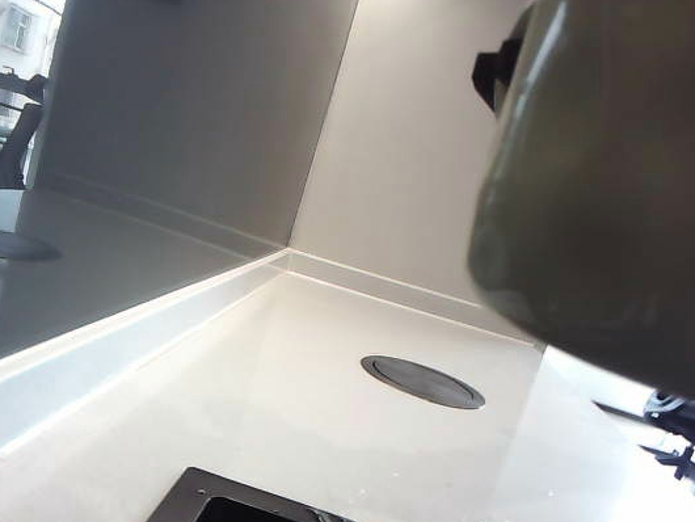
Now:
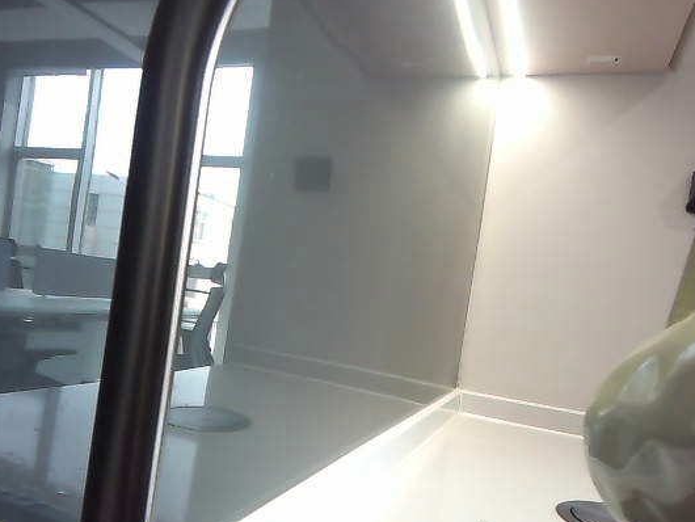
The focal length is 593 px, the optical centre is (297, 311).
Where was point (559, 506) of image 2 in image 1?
[363, 359]
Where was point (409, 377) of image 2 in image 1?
[242, 228]
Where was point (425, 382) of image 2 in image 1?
[256, 237]
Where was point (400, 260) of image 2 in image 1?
[245, 94]
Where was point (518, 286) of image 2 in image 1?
[361, 151]
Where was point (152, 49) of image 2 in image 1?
out of view
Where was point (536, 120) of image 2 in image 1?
out of view
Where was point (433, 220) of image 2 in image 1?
[286, 58]
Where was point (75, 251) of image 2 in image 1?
out of view
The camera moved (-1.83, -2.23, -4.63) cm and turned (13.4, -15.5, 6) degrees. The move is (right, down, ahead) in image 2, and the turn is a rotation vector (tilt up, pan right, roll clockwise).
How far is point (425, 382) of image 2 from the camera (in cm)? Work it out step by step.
In image 1: (256, 237)
Lens distortion: small
Without the rotation = (256, 237) rotated by (-13.4, 15.5, -6) degrees = (418, 373)
Parallax in y = 373 - 382 = -9 px, too small to triangulate
Estimated depth ≈ 101.8 cm
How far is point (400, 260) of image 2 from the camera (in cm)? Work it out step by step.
In image 1: (245, 94)
Lens distortion: small
Without the rotation = (245, 94) rotated by (-13.4, 15.5, -6) degrees = (391, 239)
Parallax in y = 239 - 260 = -21 px
Pixels from centre = 239 - 311 = -72 px
Depth = (focal length · move down - pixels from centre · move ahead) / parallax = (593 · (-2.23) - (-72) · (-4.63)) / (-21) = (-1322.39 - 333.36) / (-21) = -1655.75 / (-21) = 78.8 cm
